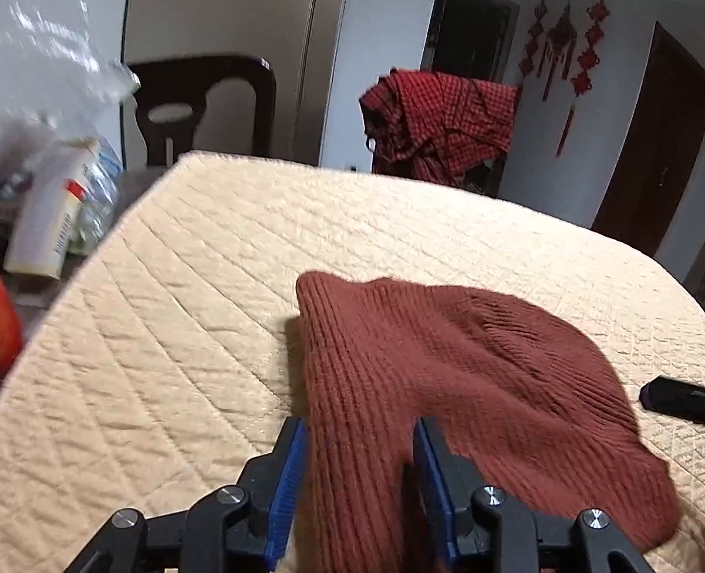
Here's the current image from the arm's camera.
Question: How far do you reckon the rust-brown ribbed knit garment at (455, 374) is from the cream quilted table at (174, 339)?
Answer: The rust-brown ribbed knit garment at (455, 374) and the cream quilted table at (174, 339) are 0.173 metres apart.

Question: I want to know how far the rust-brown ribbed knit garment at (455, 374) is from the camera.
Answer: Measured from the camera, the rust-brown ribbed knit garment at (455, 374) is 0.168 metres away.

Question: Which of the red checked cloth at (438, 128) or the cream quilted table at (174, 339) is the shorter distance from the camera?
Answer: Between the red checked cloth at (438, 128) and the cream quilted table at (174, 339), the one more in the foreground is the cream quilted table.

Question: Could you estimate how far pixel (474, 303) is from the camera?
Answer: The depth at pixel (474, 303) is 0.221 metres.

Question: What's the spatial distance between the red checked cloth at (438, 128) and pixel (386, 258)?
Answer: The distance from the red checked cloth at (438, 128) to pixel (386, 258) is 0.834 metres.

